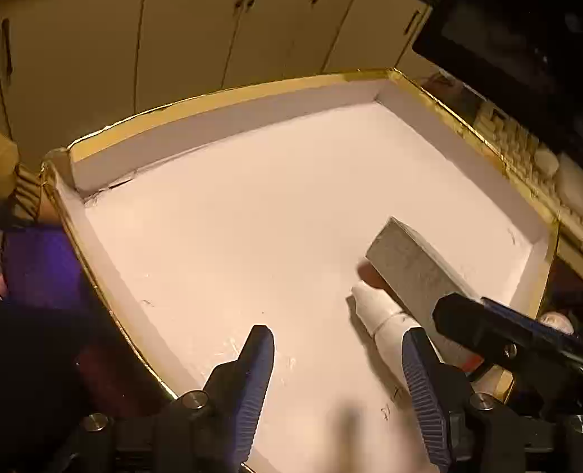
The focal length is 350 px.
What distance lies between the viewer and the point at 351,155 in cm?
26.7

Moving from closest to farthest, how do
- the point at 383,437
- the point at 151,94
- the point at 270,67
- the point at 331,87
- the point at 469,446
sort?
the point at 469,446, the point at 383,437, the point at 331,87, the point at 151,94, the point at 270,67

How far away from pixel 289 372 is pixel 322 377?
1.6 centimetres

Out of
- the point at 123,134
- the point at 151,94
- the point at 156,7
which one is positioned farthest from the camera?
the point at 151,94

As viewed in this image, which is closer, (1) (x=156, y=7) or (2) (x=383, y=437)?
(2) (x=383, y=437)

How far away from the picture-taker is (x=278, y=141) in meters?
0.250

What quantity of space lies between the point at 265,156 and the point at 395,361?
15.7cm

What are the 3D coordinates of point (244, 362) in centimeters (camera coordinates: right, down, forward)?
(-1.5, 3.7, 9.8)

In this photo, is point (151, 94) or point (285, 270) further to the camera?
point (151, 94)

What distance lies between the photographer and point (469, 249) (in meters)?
0.247

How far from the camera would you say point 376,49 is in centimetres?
146.5

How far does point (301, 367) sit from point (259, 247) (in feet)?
0.225

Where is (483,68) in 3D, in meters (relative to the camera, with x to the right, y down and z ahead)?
(0.228, -0.214, 0.344)

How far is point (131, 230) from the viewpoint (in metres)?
0.171

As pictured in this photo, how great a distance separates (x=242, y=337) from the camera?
0.157m

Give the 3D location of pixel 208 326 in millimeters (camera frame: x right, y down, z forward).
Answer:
(-39, 41, 155)

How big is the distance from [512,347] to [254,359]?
97mm

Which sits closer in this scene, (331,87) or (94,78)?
(331,87)

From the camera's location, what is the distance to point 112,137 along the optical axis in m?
0.165

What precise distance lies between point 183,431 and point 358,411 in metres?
0.107

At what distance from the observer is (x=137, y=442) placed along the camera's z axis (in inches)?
2.64

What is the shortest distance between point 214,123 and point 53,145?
2.545 ft

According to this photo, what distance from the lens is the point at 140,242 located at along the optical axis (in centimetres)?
16.9
